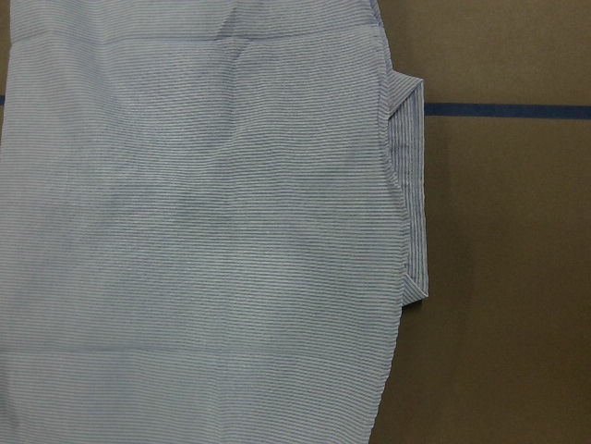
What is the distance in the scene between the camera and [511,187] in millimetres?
311

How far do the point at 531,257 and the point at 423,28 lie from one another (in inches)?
7.57

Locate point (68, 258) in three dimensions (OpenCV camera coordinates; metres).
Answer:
(-0.196, 0.033, 0.367)

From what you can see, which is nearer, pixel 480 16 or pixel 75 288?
pixel 480 16

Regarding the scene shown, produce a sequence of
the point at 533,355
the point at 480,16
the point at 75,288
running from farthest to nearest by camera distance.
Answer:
the point at 75,288 > the point at 480,16 > the point at 533,355

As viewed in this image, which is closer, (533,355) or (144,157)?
(533,355)

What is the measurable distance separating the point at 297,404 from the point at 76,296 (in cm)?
20.5

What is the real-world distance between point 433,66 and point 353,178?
10.8cm

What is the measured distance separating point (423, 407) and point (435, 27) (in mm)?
288

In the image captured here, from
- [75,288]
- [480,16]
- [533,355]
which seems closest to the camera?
[533,355]

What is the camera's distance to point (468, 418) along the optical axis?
30.3 centimetres

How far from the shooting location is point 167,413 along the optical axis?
13.21 inches

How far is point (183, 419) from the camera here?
1.092 ft

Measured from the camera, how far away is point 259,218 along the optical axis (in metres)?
0.338

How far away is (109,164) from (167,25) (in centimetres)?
13.1

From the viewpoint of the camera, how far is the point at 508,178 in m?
0.312

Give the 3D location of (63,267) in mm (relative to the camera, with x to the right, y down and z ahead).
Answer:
(-201, 40, 367)

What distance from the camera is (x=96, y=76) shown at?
381 millimetres

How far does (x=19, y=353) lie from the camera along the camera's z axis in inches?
14.18

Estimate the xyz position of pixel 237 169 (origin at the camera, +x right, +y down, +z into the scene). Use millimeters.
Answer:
(-48, -41, 346)

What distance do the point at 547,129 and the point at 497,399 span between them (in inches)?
7.73

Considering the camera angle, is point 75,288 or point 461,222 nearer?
point 461,222

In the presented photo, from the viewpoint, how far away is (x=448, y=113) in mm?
326
